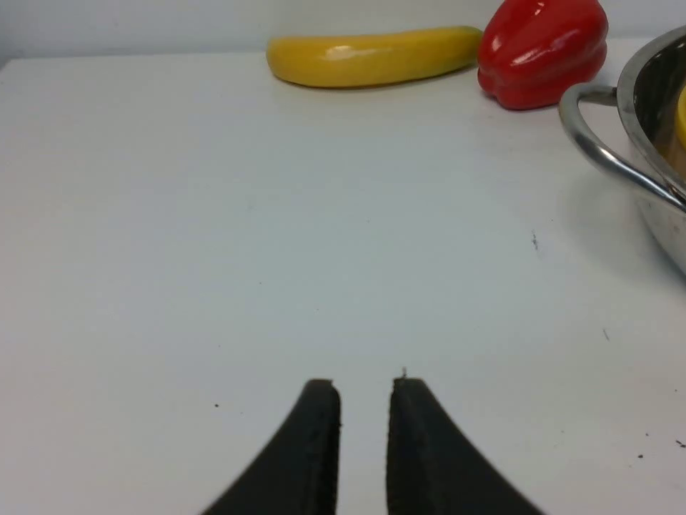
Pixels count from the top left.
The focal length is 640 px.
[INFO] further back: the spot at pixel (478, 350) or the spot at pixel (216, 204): spot at pixel (216, 204)
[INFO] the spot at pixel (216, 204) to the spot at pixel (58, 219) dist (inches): 3.5
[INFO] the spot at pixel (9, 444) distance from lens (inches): 10.1
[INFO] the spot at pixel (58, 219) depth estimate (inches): 14.6
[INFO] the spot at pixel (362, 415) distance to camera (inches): 10.3
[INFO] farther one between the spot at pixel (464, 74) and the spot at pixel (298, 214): spot at pixel (464, 74)
